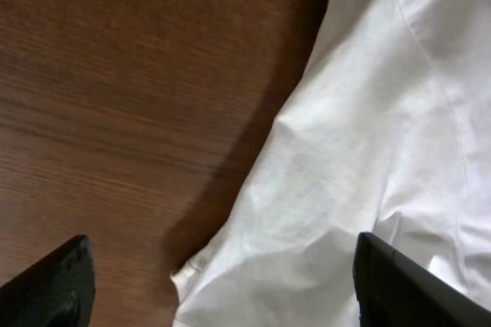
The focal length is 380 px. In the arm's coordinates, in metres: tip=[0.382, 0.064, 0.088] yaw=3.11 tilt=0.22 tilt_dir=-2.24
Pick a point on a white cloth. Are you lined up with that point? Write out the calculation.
White cloth: at (431, 148)
Going straight down, the gripper lands at: (198, 133)
Offset right in the picture ≈ 0.109 m
Offset up in the picture ≈ -0.003 m
Picture right, in the arm's axes = (cos(yaw), sin(yaw)) = (cos(3.11), sin(3.11)) = (-1.000, 0.032)
Picture up, in the arm's axes = (-sin(yaw), cos(yaw)) = (-0.032, -1.000)
Move = offset right × picture right + offset up × picture up = 0.109 × (-1.000, 0.032) + (-0.003) × (-0.032, -1.000) = (-0.109, 0.006) m
Target = tip + move = (0.382, 0.064) + (-0.109, 0.006) = (0.273, 0.070) m
Length of the move = √((-0.109)² + 0.006²) = 0.109 m
Lined up (within 0.02 m)? 0.109 ≥ 0.02, so no
